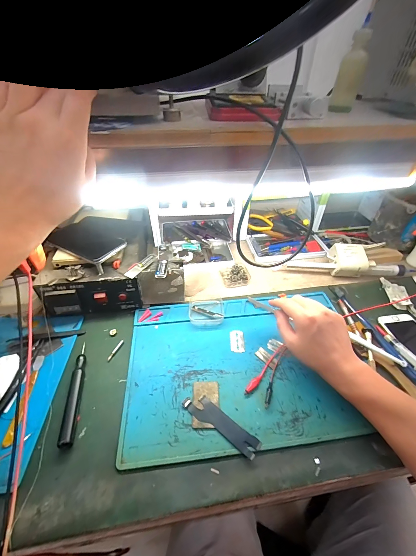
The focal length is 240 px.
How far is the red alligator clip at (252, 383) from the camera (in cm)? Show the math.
Edges: (261, 374), (245, 395)
Physical span ~ 3.7 cm
Span in pixels = sqrt((261 - 245)**2 + (395 - 374)**2) = 26 px
Distance from the camera = focal length * physical span / span in pixels = 240 * 3.7 / 26 = 34.2 cm
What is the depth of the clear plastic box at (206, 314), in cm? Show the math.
Edges: (188, 313), (224, 313)
Physical span ~ 6.6 cm
Span in pixels = 224 - 188 = 36 px
Distance from the camera = focal length * physical span / span in pixels = 240 * 6.6 / 36 = 44.0 cm
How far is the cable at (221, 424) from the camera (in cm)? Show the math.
Edges: (188, 398), (256, 451)
Physical span ~ 11.4 cm
Span in pixels = sqrt((256 - 188)**2 + (451 - 398)**2) = 86 px
Distance from the camera = focal length * physical span / span in pixels = 240 * 11.4 / 86 = 31.8 cm
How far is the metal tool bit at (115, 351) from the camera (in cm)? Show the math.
Edges: (123, 340), (107, 361)
Physical span ~ 4.4 cm
Span in pixels = sqrt((123 - 107)**2 + (361 - 340)**2) = 26 px
Distance from the camera = focal length * physical span / span in pixels = 240 * 4.4 / 26 = 40.6 cm
